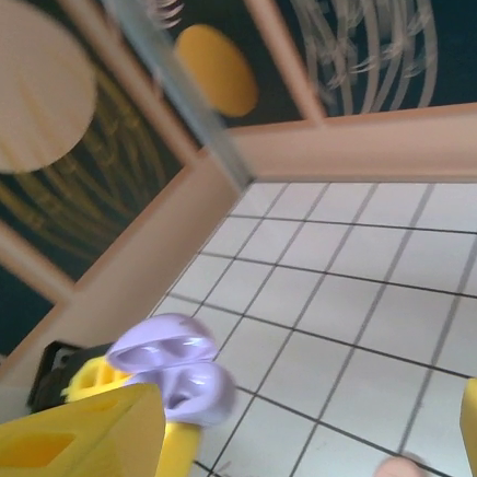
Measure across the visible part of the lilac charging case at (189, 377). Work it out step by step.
Actual span ≈ 5.2 cm
Edges: (137, 325), (227, 415)
Span in pixels = √((227 − 137)² + (415 − 325)²) = 127 px
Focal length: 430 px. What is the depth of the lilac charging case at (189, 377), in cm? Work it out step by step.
Distance = focal length × actual span ÷ span in pixels = 430 × 5.2 ÷ 127 = 17.6 cm
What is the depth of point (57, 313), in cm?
71.1
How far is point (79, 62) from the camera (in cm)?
70.5
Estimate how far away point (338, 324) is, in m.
0.57
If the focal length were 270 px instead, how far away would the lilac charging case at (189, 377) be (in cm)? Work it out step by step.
Distance = focal length × actual span ÷ span in pixels = 270 × 5.2 ÷ 127 = 11.1 cm
